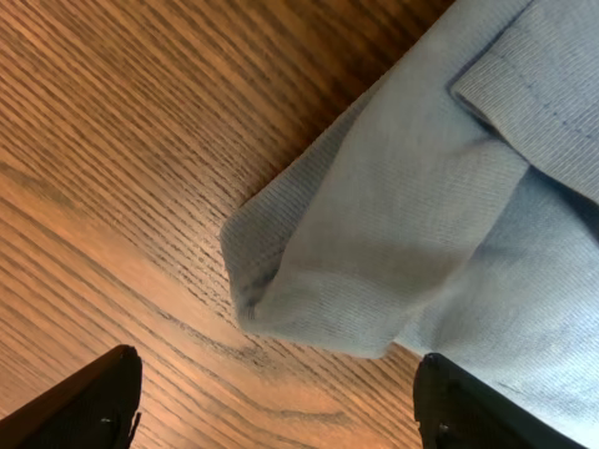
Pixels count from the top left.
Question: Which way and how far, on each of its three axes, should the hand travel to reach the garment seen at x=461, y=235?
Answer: Right by 4.3 cm / up by 2.8 cm / forward by 1.4 cm.

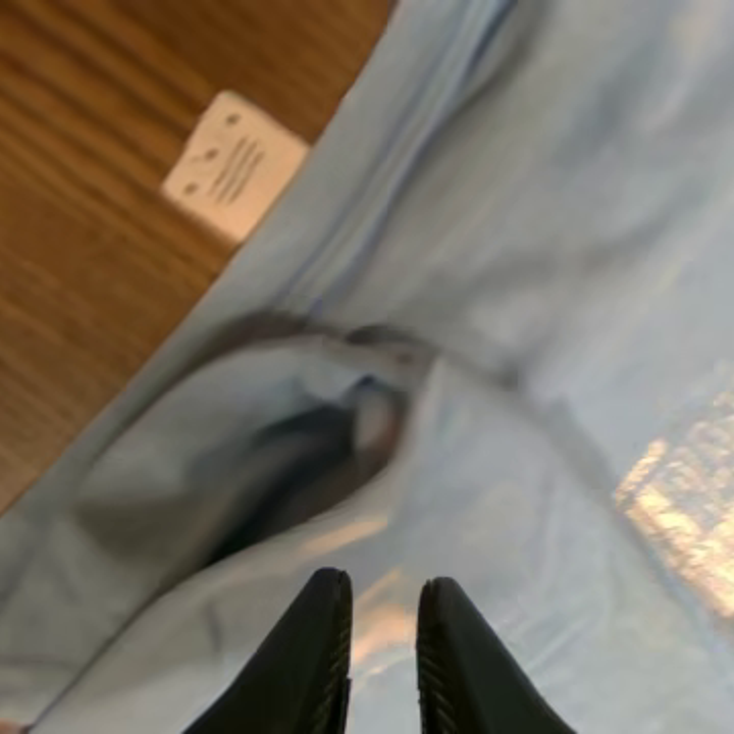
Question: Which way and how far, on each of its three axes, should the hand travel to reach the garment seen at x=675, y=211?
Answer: Right by 7.0 cm / up by 3.6 cm / forward by 9.1 cm.

